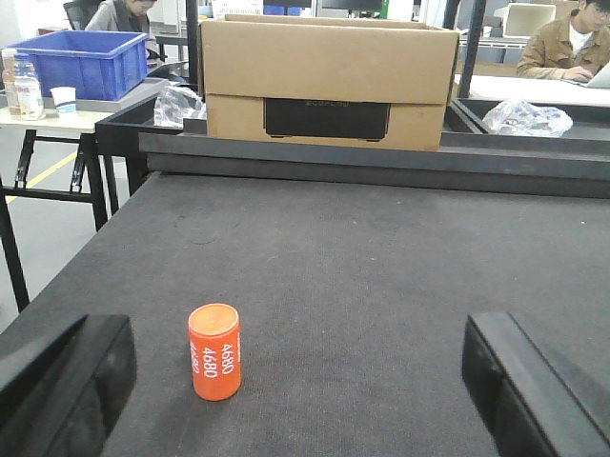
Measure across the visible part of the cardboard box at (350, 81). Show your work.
Physical span: about 46.3 cm
Edge pixels: (204, 73), (449, 88)
Apparent span = sqrt((449 - 204)^2 + (88 - 73)^2) = 245 px
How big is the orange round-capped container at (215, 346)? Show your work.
Physical span: about 9.0 cm
Edge pixels: (212, 304), (220, 400)
Apparent span = sqrt((220 - 212)^2 + (400 - 304)^2) = 96 px
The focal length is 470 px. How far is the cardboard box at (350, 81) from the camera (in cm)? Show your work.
Distance from the camera = focal length * physical span / apparent span = 470 * 46.3 / 245 = 88.8 cm
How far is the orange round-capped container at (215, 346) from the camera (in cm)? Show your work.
Distance from the camera = focal length * physical span / apparent span = 470 * 9.0 / 96 = 44.1 cm
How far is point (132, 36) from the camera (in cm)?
180.7
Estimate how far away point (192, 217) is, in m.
0.801
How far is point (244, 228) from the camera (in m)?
0.769
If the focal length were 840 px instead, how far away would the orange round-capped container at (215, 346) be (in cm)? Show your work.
Distance from the camera = focal length * physical span / apparent span = 840 * 9.0 / 96 = 78.8 cm
